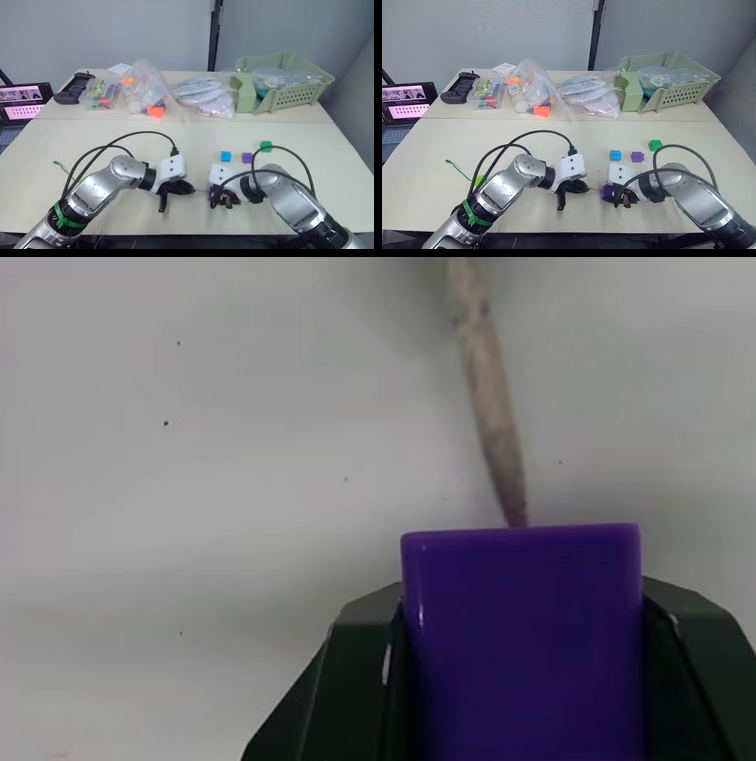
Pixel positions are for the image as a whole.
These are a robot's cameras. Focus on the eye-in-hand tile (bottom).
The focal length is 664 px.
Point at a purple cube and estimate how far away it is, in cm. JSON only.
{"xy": [525, 640], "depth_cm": 7.8}
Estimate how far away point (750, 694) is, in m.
0.07
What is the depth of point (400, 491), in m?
0.11
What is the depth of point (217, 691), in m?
0.10
